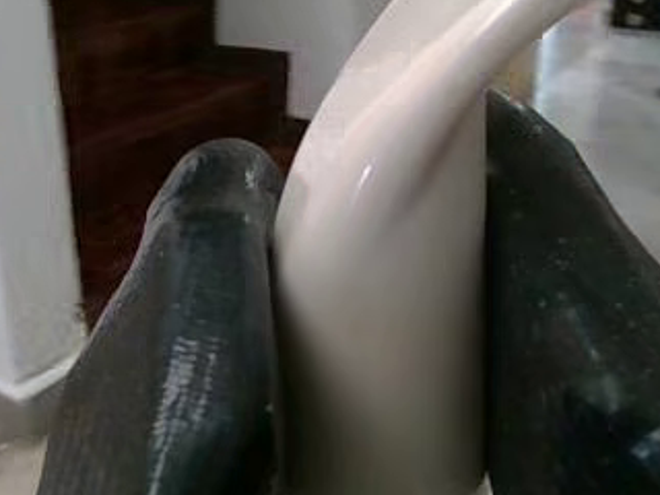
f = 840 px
### For this image, determine the depth of the point at (392,196). Answer in inches. Answer in a sentence.
The camera sees the point at (392,196) at a depth of 2.5 in.

### Would you say the point at (324,403) sits under 1 in away from the camera? Write 1 for yes and 0 for no.
0

### Estimate the camera's range to the point at (456,460). Answer in inches. Answer in a sentence.
The distance from the camera to the point at (456,460) is 3.0 in.

### What's the camera depth reading for the point at (479,211), in inches? Answer in a sentence.
Looking through the camera, the point at (479,211) is about 2.6 in away.

### depth from camera for the point at (471,155)
Answer in inches. Answer in a sentence.
Measured from the camera, the point at (471,155) is 2.6 in away.

### Between the point at (392,196) and the point at (479,211), how far is it, in inches? Answer in a sentence.
The direct distance between the point at (479,211) and the point at (392,196) works out to 0.3 in.

